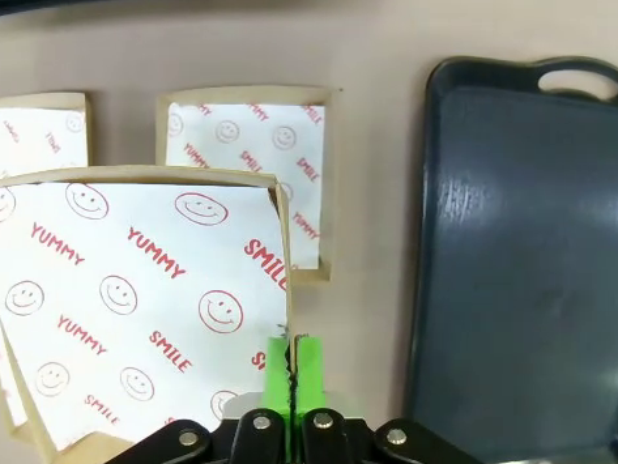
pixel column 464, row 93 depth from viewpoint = 35.5 centimeters
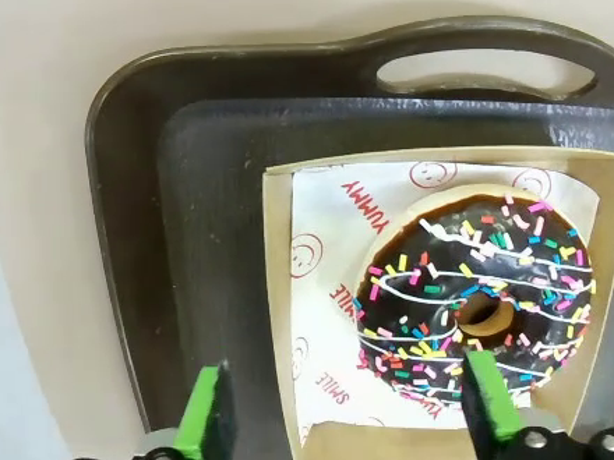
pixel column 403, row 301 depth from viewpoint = 18.1 centimeters
